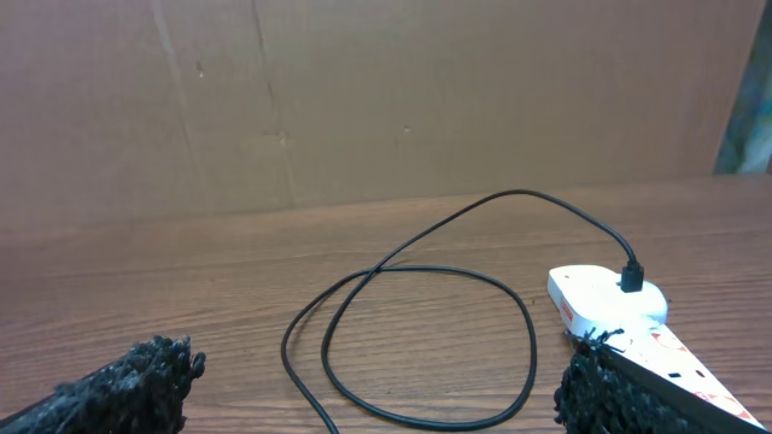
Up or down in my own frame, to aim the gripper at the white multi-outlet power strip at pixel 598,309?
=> Move down.
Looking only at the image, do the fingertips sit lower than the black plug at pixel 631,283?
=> Yes.
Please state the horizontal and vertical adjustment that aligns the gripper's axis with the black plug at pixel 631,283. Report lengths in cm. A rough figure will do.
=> Go 19 centimeters to the right and 10 centimeters down.
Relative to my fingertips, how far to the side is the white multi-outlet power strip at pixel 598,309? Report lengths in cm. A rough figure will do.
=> Looks like 16 centimeters to the right.
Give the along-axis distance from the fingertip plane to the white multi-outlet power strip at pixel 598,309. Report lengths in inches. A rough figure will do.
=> Approx. 6 inches.
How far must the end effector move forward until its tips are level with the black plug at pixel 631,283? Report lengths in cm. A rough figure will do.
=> Around 17 centimeters forward.
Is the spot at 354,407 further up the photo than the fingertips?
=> No.
